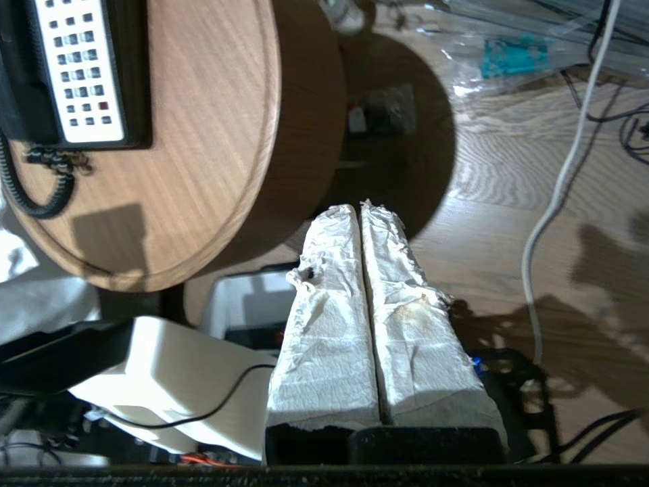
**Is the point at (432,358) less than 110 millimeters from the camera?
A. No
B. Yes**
B

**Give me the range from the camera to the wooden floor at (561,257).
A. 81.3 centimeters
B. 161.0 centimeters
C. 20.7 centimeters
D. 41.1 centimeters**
A

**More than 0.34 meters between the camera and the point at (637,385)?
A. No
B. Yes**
B

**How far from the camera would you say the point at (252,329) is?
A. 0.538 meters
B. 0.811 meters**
B

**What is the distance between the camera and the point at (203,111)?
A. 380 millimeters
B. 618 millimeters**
A

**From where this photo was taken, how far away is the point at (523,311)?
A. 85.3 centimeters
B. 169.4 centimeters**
A

